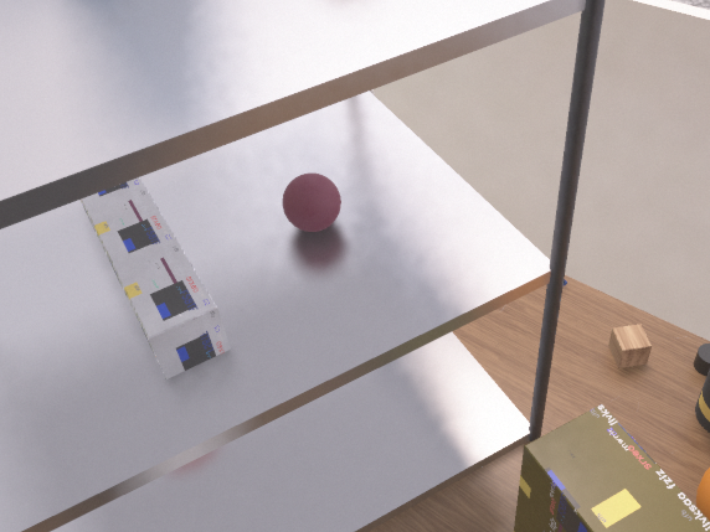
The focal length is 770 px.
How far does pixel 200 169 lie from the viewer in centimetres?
64.1

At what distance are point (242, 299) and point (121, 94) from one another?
212 mm

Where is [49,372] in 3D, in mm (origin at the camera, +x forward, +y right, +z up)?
(504, -198, -69)

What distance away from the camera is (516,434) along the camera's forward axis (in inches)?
26.43

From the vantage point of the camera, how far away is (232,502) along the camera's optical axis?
0.651m

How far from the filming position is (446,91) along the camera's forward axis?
1.158 meters

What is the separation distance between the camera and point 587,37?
0.399 m

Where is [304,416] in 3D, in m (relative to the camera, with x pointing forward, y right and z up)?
(0.705, -0.046, -0.136)

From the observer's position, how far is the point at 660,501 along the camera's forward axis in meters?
0.466

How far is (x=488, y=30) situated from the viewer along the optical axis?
0.369 meters

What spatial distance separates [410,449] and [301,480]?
97 millimetres

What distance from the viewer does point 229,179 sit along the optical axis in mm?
629

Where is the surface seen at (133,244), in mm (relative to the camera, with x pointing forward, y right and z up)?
(520, -148, 14)

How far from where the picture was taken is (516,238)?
1.808 ft

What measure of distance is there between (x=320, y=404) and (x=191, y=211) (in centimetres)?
22.3
